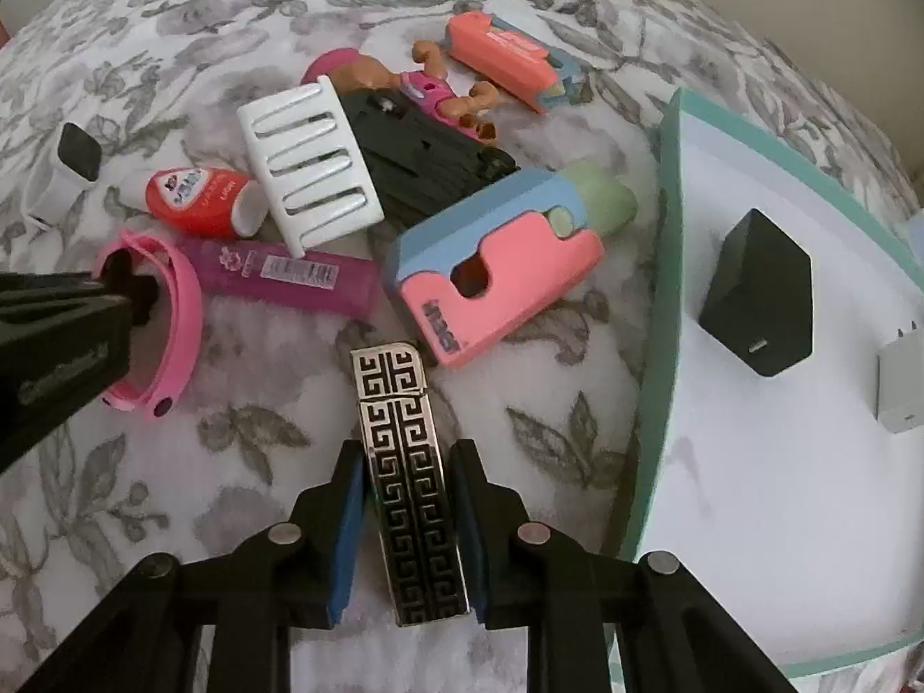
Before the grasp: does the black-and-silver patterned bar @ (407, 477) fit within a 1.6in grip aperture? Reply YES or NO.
YES
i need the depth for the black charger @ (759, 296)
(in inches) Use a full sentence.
The black charger @ (759, 296) has a depth from the camera of 4.2in.
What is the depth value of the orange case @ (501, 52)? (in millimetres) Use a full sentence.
The orange case @ (501, 52) lies at roughly 164mm from the camera.
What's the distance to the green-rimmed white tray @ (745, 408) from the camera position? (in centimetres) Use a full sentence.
The green-rimmed white tray @ (745, 408) has a depth from the camera of 12.2cm.
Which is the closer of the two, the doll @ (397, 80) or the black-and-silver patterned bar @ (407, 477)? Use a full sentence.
Of the doll @ (397, 80) and the black-and-silver patterned bar @ (407, 477), the lower depth value goes to the black-and-silver patterned bar.
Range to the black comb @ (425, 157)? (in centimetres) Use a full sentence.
The estimated depth of the black comb @ (425, 157) from the camera is 13.4cm.
